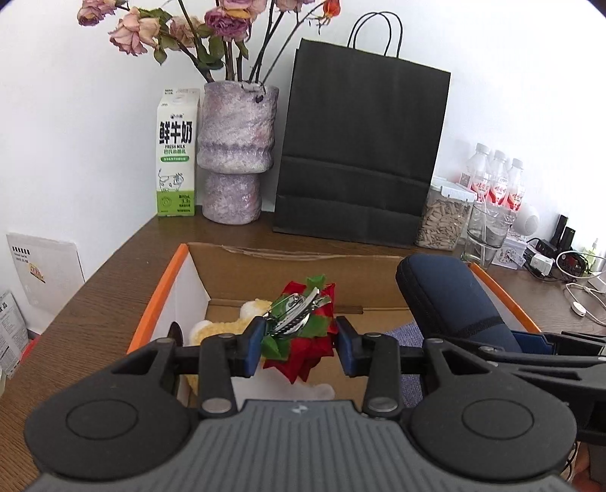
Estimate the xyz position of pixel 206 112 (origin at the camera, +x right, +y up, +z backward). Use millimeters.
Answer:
(-149, 224, -393)

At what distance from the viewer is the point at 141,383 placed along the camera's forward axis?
2.42 inches

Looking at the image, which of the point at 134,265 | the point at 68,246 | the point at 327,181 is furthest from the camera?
the point at 68,246

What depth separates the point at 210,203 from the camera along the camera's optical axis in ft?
1.54

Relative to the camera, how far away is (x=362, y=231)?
1.575 feet

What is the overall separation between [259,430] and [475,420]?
4.8cm

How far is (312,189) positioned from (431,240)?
248mm

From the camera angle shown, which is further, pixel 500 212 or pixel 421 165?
pixel 500 212

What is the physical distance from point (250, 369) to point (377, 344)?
0.154 feet

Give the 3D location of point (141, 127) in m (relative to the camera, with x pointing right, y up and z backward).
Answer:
(-0.339, 0.268, -0.493)

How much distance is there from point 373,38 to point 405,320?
19.53 inches

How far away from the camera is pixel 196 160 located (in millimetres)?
457

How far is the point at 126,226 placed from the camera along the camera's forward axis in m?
0.60

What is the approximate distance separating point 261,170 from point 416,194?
262 mm

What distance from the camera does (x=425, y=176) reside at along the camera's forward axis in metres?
0.43

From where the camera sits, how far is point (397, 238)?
0.48 m

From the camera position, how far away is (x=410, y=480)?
0.04 m

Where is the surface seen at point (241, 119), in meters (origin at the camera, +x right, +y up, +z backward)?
(-0.090, 0.203, -0.388)

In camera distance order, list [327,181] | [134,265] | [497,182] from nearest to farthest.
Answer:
[134,265] < [327,181] < [497,182]

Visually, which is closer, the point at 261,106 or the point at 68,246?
the point at 261,106

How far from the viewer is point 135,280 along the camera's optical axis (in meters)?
0.31

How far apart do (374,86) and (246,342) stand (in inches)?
16.89

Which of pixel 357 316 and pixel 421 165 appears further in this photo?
pixel 421 165
